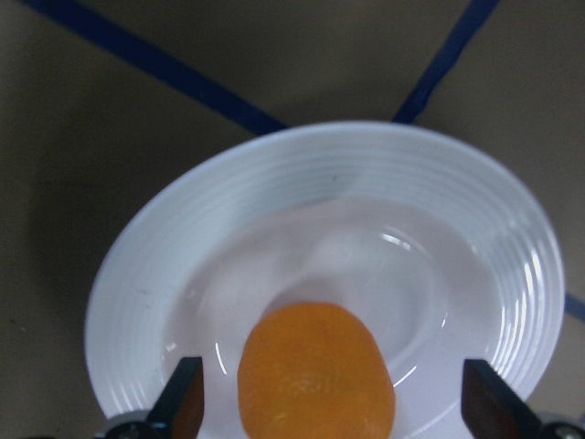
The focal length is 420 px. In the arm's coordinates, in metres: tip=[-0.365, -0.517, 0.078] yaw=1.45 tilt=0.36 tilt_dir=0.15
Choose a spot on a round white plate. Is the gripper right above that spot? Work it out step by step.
Round white plate: pixel (388, 221)
Where the gripper would land: (304, 269)
Offset right in the image ≈ 0.039 m
Offset up in the image ≈ 0.033 m
Image right, in the arm's axes = (cos(yaw), sin(yaw)) = (cos(1.45), sin(1.45)) = (0.121, 0.993)
Image up, in the arm's axes = (-sin(yaw), cos(yaw)) = (-0.993, 0.121)
Move = offset right * image right + offset up * image up = 0.039 * (0.121, 0.993) + 0.033 * (-0.993, 0.121) = (-0.028, 0.043) m
Goal = tip + move = (-0.365, -0.517) + (-0.028, 0.043) = (-0.393, -0.474) m
Length of the move = sqrt((-0.028)^2 + 0.043^2) = 0.051 m
Lined up (within 0.02 m)? 0.051 >= 0.02, so no
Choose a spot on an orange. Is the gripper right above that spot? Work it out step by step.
Orange: pixel (313, 380)
Where the gripper would land: (304, 269)
Offset right in the image ≈ -0.002 m
Offset up in the image ≈ -0.024 m
Image right, in the arm's axes = (cos(yaw), sin(yaw)) = (cos(1.45), sin(1.45)) = (0.121, 0.993)
Image up, in the arm's axes = (-sin(yaw), cos(yaw)) = (-0.993, 0.121)
Move = offset right * image right + offset up * image up = -0.002 * (0.121, 0.993) + (-0.024) * (-0.993, 0.121) = (0.024, -0.005) m
Goal = tip + move = (-0.365, -0.517) + (0.024, -0.005) = (-0.341, -0.522) m
Length of the move = sqrt(0.024^2 + (-0.005)^2) = 0.025 m
Lined up (within 0.02 m)? 0.025 >= 0.02, so no
